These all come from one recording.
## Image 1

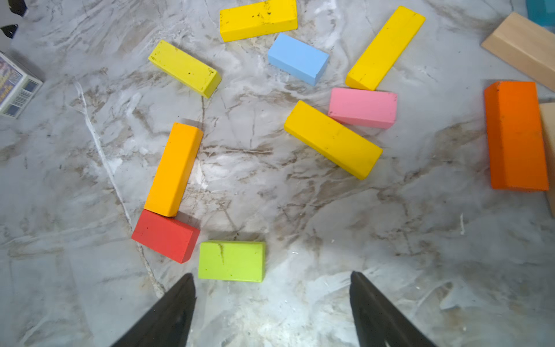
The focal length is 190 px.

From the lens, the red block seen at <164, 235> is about 18.9 centimetres away.
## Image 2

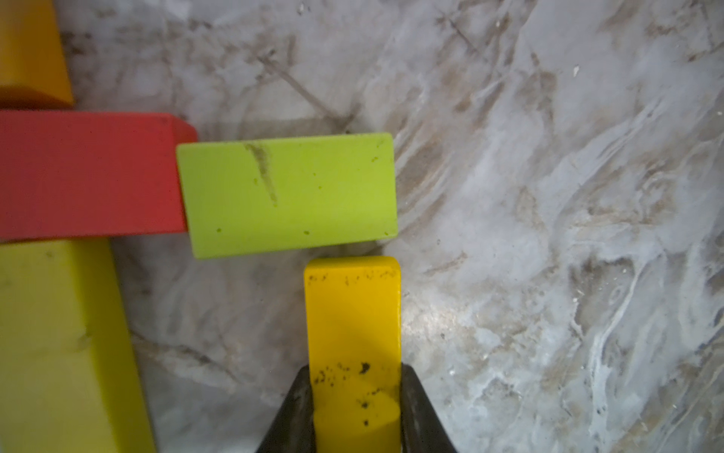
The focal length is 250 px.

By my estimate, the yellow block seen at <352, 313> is 7.8 centimetres from the camera.
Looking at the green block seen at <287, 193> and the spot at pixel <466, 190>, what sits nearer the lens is the green block seen at <287, 193>.
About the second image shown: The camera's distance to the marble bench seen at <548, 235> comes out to 10.6 centimetres.
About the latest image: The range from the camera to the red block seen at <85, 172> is 6.5 centimetres.
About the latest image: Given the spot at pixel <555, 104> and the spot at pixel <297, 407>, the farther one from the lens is the spot at pixel <555, 104>.
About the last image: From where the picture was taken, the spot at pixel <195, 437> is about 9.3 centimetres away.
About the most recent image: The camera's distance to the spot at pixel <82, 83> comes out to 7.4 centimetres.
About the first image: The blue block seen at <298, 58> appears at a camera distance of 20.2 centimetres.
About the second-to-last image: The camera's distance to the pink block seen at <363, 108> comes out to 18.3 centimetres.
